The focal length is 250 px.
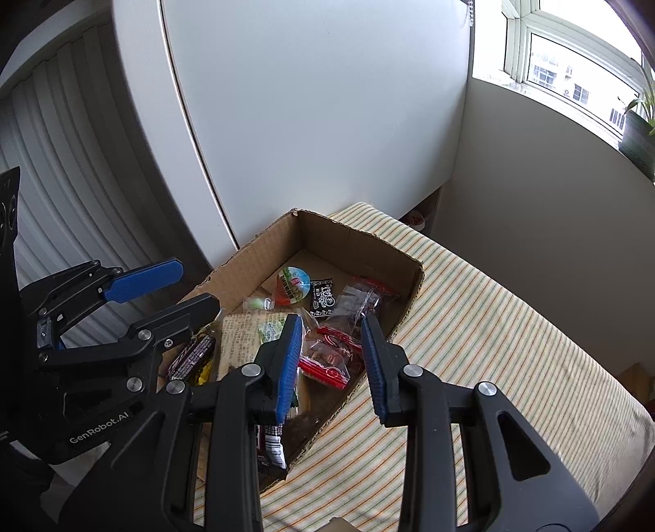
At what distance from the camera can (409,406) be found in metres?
0.067

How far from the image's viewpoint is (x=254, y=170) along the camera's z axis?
248 millimetres

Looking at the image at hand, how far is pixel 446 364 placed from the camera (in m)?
0.213

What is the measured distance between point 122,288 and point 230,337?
0.373 ft

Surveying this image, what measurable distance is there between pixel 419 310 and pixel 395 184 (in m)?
0.288

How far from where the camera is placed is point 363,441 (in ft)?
0.570

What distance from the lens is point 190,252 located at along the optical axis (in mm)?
373

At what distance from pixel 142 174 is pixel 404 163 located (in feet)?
1.447

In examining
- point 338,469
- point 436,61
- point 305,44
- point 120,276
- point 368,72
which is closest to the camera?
point 120,276

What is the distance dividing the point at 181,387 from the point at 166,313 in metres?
0.056

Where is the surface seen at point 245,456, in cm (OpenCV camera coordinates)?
(-2.0, 4.7, 4.4)

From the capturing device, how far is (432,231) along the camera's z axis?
825mm

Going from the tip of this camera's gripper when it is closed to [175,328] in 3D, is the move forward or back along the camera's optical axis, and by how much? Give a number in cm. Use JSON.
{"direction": "back", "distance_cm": 2.6}

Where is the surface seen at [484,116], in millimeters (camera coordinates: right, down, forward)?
(385, -352, 464)

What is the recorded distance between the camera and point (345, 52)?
0.738ft

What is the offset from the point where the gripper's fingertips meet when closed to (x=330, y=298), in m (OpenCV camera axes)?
(0.001, 0.005, 0.132)

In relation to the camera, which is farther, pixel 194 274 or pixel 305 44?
pixel 194 274

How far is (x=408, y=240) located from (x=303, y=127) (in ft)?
0.641

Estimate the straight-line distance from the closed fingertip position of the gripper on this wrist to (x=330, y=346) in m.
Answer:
0.067

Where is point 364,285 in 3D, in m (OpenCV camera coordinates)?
(0.036, 0.027, 0.251)

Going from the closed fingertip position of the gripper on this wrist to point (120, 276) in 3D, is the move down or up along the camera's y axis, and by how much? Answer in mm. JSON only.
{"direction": "up", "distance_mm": 26}

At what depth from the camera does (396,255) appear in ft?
0.774

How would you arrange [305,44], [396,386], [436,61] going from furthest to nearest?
[436,61] > [305,44] > [396,386]

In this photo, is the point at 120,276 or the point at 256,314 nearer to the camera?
the point at 120,276

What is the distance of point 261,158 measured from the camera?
24.5 centimetres

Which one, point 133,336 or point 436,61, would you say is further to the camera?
point 436,61

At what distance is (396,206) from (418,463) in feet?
1.679
